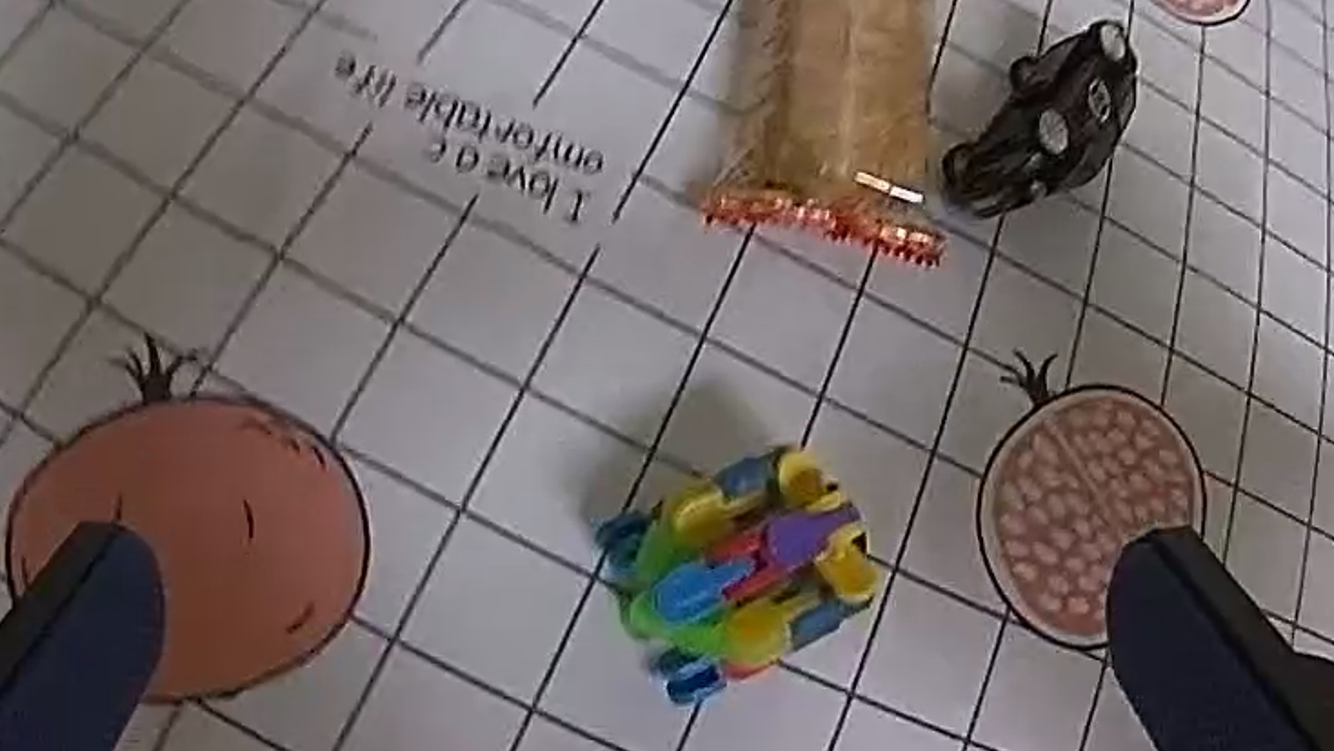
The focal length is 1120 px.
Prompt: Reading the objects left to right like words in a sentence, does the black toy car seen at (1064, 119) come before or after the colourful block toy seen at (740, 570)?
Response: After

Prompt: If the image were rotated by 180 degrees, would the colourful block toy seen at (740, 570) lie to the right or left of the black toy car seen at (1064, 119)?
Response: Right

